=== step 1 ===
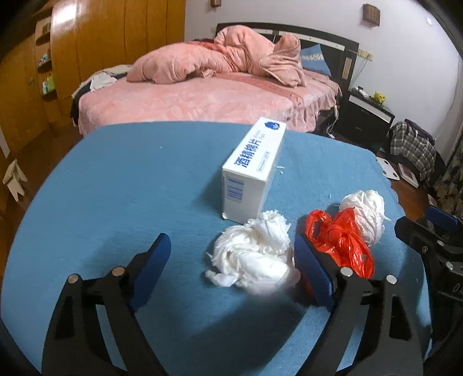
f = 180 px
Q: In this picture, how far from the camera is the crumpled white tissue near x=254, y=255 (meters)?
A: Estimated at 0.103 m.
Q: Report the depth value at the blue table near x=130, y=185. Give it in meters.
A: 0.178 m.
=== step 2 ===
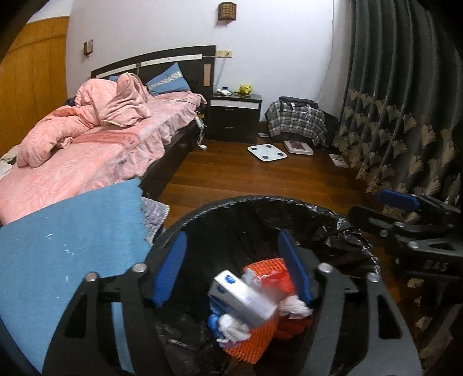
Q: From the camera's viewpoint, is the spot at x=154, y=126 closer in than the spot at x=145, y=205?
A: no
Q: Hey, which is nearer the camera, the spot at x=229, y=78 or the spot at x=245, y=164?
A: The spot at x=245, y=164 is nearer the lens.
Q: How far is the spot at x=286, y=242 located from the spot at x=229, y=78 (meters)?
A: It comes to 2.025 m.
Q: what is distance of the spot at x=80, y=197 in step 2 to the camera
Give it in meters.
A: Somewhere near 0.298 m.
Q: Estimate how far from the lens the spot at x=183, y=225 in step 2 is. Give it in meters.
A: I'd estimate 0.259 m.
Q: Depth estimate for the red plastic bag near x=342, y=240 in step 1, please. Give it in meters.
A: Maybe 0.104 m.
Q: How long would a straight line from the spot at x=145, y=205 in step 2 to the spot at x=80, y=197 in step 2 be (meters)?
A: They're about 0.171 m apart.
